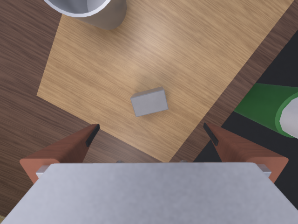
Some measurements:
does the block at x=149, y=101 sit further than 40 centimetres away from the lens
no
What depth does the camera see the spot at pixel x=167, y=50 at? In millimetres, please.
around 217 millimetres
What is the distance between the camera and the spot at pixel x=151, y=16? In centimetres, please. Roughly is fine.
around 20 centimetres
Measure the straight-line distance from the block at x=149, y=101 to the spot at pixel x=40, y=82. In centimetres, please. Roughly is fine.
around 21 centimetres
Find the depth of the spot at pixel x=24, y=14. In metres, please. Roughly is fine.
around 0.21 metres
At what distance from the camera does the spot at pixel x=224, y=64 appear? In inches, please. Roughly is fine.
around 9 inches
